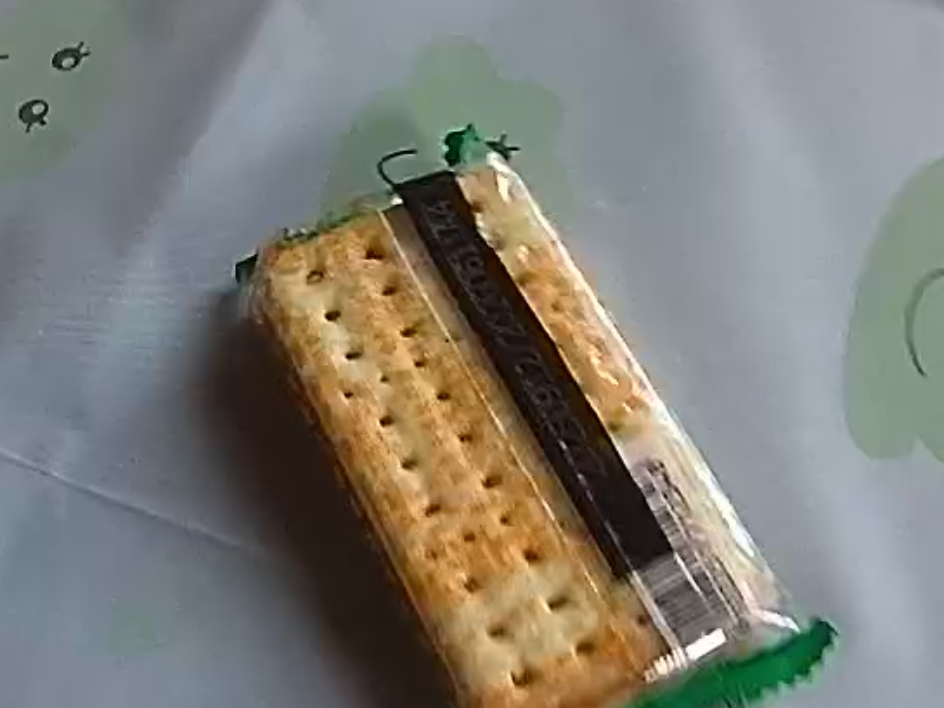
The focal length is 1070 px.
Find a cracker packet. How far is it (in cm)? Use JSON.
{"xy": [588, 591], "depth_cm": 15.0}
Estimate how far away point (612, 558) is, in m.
0.151
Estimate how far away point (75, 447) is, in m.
0.172
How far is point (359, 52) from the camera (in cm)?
20.0
